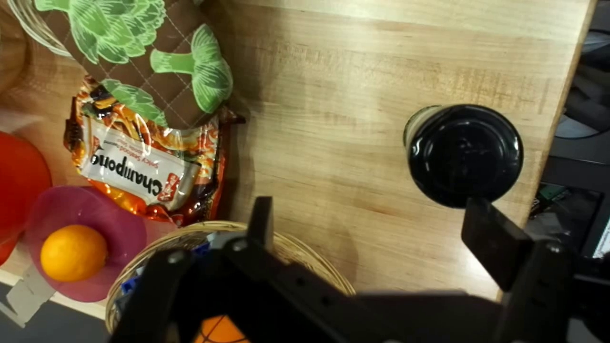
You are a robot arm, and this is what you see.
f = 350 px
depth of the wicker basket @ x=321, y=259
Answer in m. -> 0.258m
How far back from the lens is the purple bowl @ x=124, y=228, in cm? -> 36.3cm
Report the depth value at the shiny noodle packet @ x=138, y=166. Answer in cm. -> 30.6cm
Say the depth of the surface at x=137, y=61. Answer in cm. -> 24.6cm
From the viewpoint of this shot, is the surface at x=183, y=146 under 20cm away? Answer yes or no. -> no
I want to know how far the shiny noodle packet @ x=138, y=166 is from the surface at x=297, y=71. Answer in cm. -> 16.2cm
